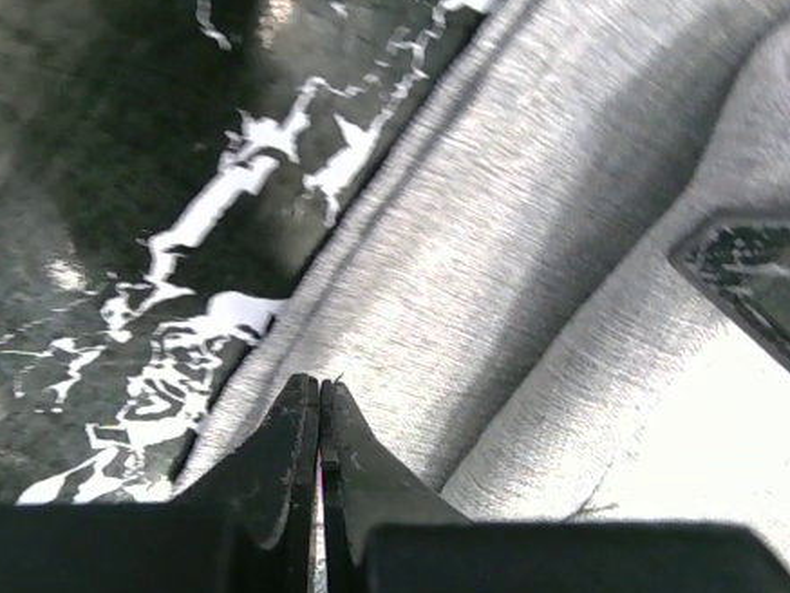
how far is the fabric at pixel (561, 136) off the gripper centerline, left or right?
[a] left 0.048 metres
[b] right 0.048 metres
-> b
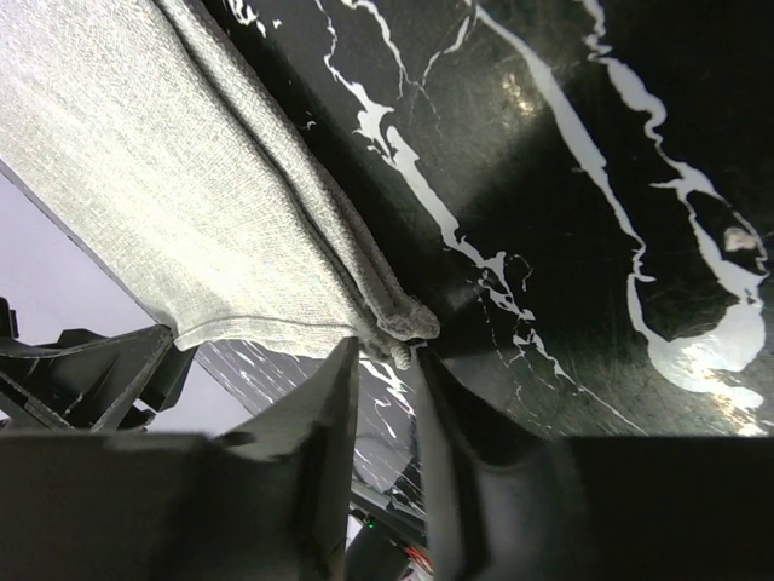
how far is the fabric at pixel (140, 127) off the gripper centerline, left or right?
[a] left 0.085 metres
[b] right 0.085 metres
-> a
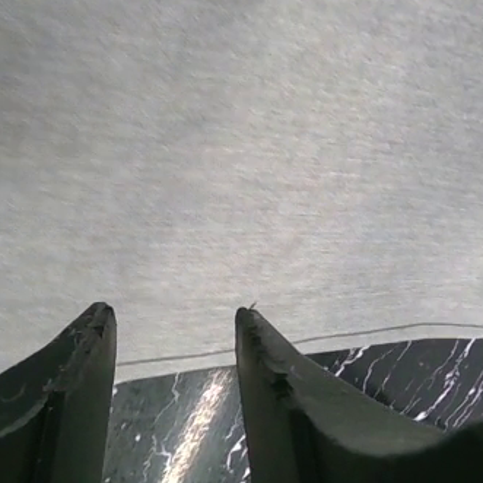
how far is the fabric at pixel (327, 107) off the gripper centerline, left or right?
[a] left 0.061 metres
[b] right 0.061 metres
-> b
